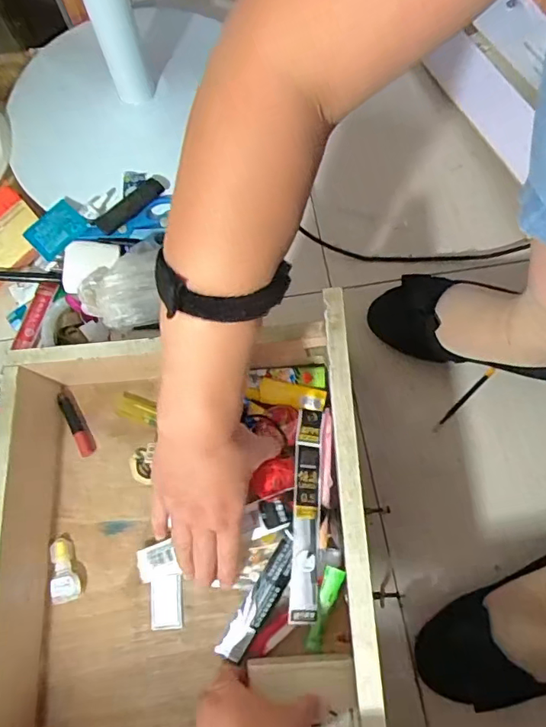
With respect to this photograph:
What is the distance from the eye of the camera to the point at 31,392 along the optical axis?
0.523m

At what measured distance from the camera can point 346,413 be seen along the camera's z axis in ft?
1.215

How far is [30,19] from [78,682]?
2.404 ft

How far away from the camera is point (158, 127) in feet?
2.341

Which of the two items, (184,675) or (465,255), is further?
(465,255)

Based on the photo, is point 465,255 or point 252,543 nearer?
point 252,543

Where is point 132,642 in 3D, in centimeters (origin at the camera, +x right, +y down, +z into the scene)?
(-12.6, 25.0, 45.2)

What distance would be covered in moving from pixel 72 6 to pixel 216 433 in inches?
24.77

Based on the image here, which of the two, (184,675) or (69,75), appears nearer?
(184,675)

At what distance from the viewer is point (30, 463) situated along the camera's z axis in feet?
1.660

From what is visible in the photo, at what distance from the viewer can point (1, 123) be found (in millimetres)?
573

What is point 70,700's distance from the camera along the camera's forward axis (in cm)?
44.1

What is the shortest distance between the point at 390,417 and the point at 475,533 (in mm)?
138

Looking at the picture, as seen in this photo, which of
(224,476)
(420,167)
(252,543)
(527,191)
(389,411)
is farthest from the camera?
(420,167)

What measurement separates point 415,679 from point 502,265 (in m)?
0.435

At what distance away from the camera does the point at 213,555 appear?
413 millimetres

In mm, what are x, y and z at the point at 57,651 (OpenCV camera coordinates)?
(-193, 258, 452)

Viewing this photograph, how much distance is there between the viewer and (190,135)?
25.2cm

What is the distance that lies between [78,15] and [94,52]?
8.4 centimetres

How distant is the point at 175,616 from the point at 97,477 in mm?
151

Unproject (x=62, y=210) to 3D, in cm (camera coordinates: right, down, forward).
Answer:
(-22.5, -16.4, 53.8)

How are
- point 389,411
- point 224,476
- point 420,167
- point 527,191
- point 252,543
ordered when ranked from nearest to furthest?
point 527,191 → point 224,476 → point 252,543 → point 389,411 → point 420,167

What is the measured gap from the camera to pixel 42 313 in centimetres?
53.9
